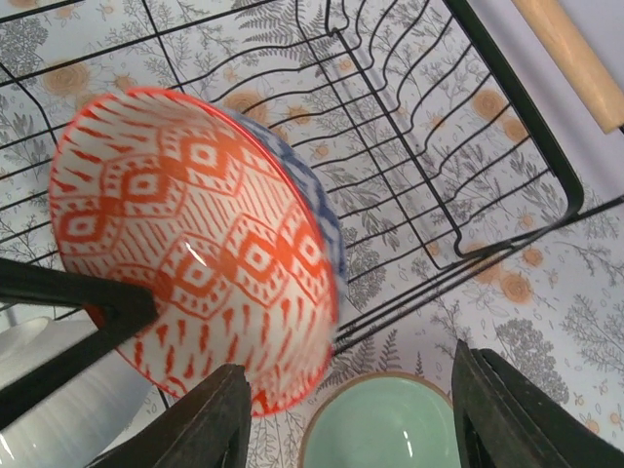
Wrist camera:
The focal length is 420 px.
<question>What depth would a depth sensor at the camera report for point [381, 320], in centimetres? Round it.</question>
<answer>about 38 cm</answer>
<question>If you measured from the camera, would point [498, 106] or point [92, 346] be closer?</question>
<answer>point [92, 346]</answer>
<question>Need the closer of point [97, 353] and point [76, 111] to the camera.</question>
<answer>point [97, 353]</answer>
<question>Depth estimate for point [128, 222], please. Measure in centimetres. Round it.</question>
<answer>about 18 cm</answer>
